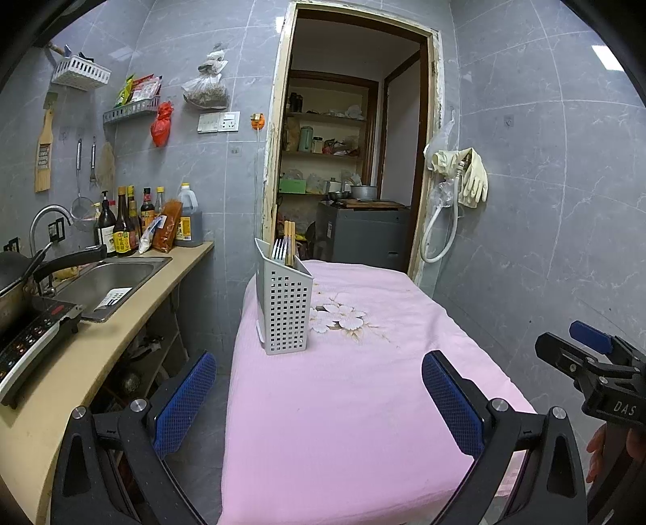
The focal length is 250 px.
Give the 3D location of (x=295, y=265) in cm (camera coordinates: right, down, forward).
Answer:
(-4.3, -2.9, 43.7)

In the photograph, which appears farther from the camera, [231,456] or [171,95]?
[171,95]

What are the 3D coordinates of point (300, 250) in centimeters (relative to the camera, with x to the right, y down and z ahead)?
(-15.6, -25.7, 201.1)

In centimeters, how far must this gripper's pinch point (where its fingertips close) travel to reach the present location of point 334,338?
33.0

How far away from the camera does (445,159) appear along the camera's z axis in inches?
32.87

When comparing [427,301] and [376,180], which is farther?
[376,180]

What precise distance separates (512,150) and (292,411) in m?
1.02

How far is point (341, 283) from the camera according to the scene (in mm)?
673

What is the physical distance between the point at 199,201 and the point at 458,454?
109.5cm

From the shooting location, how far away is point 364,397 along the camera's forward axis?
0.32 m

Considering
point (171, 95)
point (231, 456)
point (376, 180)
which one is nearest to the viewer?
point (231, 456)

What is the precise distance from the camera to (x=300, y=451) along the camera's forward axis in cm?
23.5

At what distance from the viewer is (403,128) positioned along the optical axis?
1.48 meters

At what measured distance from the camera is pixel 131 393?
58.0 cm

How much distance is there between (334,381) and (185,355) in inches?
38.24

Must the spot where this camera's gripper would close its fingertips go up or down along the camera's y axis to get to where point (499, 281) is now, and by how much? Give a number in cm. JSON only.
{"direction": "up", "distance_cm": 3.5}

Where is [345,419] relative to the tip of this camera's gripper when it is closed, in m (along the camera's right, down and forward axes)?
(0.033, 0.142, 0.154)

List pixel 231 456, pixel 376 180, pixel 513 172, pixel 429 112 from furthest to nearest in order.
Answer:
pixel 376 180 → pixel 429 112 → pixel 513 172 → pixel 231 456

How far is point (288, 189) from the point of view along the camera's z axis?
2.00 meters

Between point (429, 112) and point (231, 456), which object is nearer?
point (231, 456)

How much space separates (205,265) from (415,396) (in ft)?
3.16

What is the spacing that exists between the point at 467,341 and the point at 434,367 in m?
0.46

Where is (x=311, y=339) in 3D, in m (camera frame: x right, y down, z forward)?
(-0.014, 0.105, 0.444)

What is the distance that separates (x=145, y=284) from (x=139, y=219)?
0.49 meters

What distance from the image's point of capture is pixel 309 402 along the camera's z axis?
0.31m

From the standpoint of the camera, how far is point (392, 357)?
16.17 inches

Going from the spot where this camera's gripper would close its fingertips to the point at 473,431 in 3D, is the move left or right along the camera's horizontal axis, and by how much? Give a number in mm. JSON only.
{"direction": "right", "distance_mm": 50}
